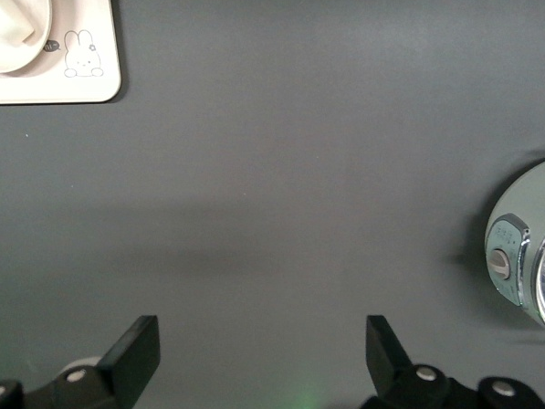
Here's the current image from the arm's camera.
From the camera, how far is the surface at (442,54) in centimeters? Leave out the unit.
46.8
Estimate the camera's range to the surface at (26,308). In centimeters, please. Leave out the unit.
64.6
What's the distance to the surface at (382,71) from the camera position in centimeters? Leave out the unit.
48.1
What's the range from the camera to the surface at (529,170) in centimeters? Leave out the unit.
49.7
Please tell me whether the surface at (58,111) or the surface at (507,5) is farther from the camera.
surface at (58,111)
I need to know if the surface at (208,100) is closer than 100 cm to the camera. Yes or no?
Yes
What's the distance between the surface at (507,5) and the surface at (208,100) in centimeters? Leave out the unit.
41.5
